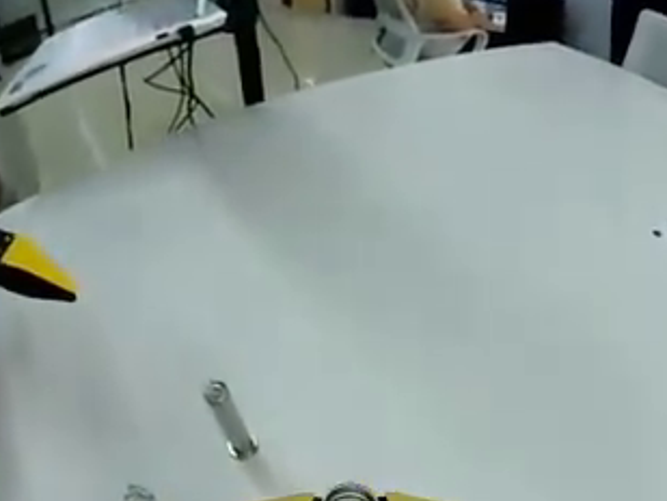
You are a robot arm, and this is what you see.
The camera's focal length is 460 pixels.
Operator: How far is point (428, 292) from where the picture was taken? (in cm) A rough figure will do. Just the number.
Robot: 32
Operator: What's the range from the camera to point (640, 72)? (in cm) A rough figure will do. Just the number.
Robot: 83
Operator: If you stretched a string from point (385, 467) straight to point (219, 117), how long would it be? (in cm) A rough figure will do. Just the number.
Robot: 52
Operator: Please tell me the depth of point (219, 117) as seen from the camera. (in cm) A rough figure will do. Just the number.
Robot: 60
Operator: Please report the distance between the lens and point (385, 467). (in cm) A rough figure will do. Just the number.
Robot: 22
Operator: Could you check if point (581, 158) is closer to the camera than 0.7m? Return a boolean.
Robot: true
